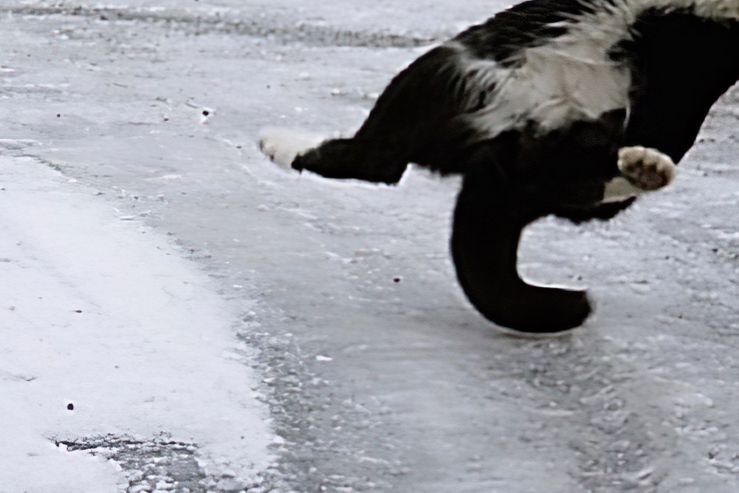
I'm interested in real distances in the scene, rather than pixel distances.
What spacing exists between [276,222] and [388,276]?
407 mm

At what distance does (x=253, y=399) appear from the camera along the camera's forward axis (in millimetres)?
3138

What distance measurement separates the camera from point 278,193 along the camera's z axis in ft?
14.4

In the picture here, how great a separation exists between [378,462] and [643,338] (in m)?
0.82

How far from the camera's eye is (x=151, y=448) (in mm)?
2914

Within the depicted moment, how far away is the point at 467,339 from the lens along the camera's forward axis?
351cm

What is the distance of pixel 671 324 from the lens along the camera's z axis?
3.63 meters

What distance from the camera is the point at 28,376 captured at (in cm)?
314

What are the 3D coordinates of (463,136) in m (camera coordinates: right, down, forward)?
(0.18, -0.21, 3.35)

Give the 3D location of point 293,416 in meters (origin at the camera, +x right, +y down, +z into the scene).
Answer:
(-0.14, 0.30, 3.10)

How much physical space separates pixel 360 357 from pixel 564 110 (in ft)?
2.00

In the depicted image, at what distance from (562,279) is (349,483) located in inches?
46.1

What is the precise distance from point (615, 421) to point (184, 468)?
2.62ft

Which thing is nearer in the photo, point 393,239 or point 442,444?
point 442,444

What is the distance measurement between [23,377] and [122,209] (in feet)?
3.40

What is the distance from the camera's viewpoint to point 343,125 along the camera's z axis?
16.6 ft

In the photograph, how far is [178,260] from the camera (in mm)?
3788

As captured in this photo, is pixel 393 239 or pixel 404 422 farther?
pixel 393 239

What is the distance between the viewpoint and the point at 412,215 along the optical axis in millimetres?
4323

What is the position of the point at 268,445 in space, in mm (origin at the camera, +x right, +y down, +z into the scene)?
(-172, 337, 2968)
